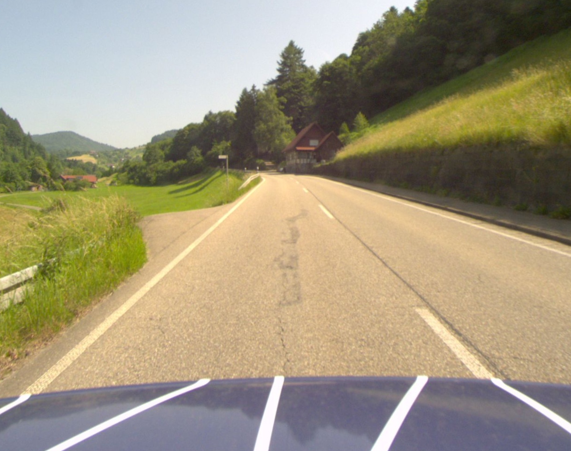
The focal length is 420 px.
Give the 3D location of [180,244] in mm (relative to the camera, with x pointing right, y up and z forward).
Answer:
(-2273, -390, 9252)

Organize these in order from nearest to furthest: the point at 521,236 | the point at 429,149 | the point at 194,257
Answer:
the point at 194,257, the point at 521,236, the point at 429,149

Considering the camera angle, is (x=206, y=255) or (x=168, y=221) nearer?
(x=206, y=255)

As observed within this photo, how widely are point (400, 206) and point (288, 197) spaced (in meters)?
6.63

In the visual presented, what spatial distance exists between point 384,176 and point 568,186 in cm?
1829

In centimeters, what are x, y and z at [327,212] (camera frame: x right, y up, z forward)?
(143, 48, 1451)

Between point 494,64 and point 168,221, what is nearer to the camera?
point 168,221

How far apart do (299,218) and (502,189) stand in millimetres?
6380

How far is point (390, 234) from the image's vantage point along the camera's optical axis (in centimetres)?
995

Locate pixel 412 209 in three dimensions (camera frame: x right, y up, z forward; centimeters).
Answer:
(438, 59, 1477)

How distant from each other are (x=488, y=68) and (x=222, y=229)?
236 ft

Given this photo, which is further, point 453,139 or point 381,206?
point 453,139

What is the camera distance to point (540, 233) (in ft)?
29.5

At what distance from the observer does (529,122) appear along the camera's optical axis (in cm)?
1242

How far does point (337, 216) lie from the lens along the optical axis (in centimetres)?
1335

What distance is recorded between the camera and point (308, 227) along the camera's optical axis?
36.9ft

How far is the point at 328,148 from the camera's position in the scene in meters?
63.4

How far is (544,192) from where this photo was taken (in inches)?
437

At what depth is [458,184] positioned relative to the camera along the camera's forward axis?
16.5 meters

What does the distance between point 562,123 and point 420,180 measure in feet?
34.8

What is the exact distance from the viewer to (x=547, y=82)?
2130 cm

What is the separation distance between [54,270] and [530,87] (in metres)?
24.3

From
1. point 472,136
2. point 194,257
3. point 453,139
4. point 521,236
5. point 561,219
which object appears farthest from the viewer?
point 453,139
